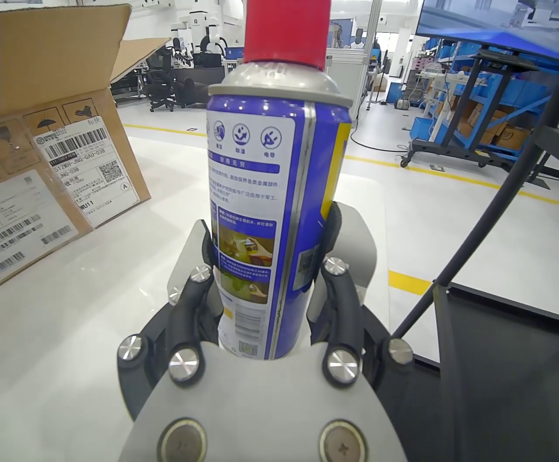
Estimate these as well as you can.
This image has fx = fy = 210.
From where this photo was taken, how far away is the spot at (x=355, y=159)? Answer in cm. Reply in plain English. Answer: The z-distance from the camera to the spot at (x=355, y=159) is 235.0 centimeters.
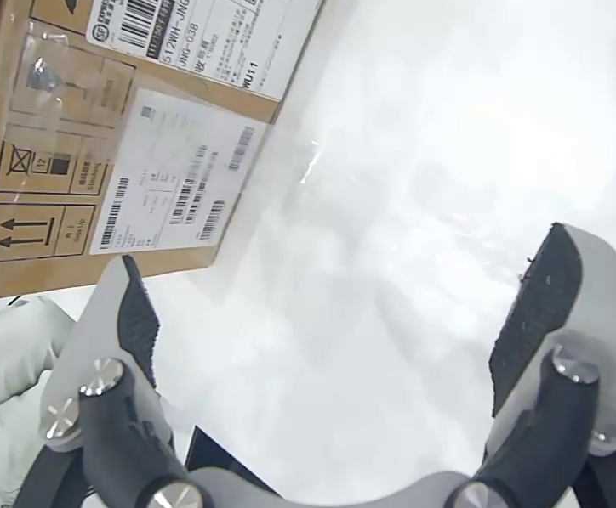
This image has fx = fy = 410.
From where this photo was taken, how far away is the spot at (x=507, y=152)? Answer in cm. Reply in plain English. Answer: The z-distance from the camera to the spot at (x=507, y=152) is 19.5 centimeters.
